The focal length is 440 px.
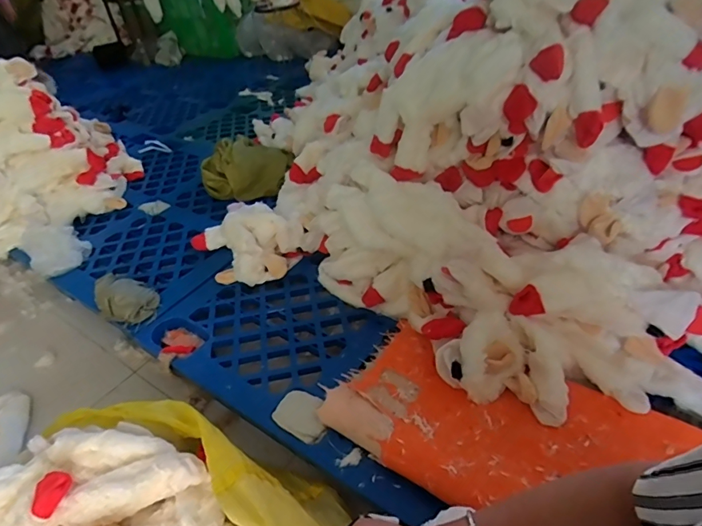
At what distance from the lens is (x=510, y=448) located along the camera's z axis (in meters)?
0.89

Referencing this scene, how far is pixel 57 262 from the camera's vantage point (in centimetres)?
156.1

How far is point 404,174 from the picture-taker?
129.0 cm

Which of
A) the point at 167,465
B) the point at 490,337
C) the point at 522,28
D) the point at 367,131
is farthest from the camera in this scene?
the point at 367,131

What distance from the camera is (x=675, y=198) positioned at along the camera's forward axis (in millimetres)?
1034

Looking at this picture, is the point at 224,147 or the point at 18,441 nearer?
the point at 18,441

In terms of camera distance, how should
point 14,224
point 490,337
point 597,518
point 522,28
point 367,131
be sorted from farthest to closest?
point 14,224
point 367,131
point 522,28
point 490,337
point 597,518

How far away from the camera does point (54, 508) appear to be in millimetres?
793

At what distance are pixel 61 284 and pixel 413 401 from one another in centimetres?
133.5

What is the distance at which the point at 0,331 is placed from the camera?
5.251 ft

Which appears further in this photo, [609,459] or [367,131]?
[367,131]

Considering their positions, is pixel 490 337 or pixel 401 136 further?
pixel 401 136

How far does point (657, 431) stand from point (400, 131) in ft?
3.08

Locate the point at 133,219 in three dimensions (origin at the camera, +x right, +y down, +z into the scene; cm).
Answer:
(-90.3, -18.0, 183.0)

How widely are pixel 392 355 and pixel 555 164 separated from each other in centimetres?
62.9

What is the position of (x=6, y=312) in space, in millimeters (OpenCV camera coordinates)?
(-1309, 188, 1671)

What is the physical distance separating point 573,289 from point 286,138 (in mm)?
1626

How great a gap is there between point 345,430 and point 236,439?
0.34 meters

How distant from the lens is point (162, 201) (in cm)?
196.0

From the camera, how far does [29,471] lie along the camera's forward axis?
0.86m

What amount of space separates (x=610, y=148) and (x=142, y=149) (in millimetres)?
2289

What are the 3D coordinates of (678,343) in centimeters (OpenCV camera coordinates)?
(69.9, 17.3, 94.2)

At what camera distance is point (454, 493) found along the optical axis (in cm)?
80.4
